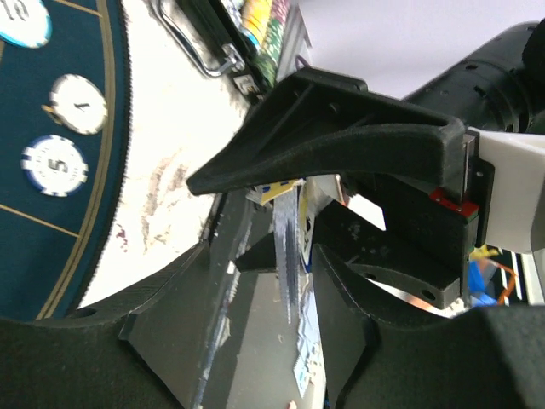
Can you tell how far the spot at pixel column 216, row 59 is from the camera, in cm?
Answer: The depth is 39.8 cm.
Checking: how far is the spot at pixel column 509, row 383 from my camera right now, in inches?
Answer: 1.2 in or so.
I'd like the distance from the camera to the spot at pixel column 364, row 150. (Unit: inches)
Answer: I'd say 5.0 in.
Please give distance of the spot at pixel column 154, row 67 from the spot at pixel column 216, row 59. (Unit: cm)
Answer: They're about 10.9 cm apart.
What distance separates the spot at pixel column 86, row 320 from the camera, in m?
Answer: The camera is 0.065 m from the spot at pixel column 86, row 320.
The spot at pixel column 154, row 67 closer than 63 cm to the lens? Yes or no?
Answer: Yes.
